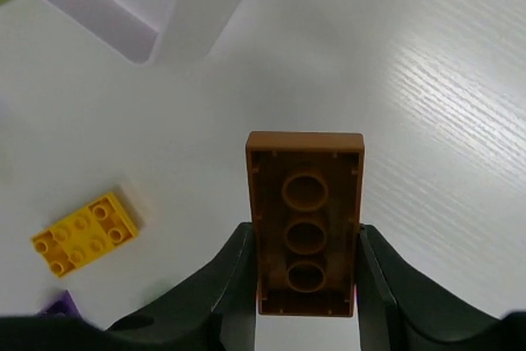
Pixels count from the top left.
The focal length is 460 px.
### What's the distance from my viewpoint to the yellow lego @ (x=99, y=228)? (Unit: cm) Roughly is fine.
It's about 28 cm away.

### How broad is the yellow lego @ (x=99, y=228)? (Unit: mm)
My estimate is 31 mm.

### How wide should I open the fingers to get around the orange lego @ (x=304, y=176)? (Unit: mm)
I'd say 32 mm.

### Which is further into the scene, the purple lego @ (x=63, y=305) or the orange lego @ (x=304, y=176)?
The purple lego, by depth.

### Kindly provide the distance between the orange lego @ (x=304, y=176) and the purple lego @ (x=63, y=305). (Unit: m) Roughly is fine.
About 0.26 m, straight-line.

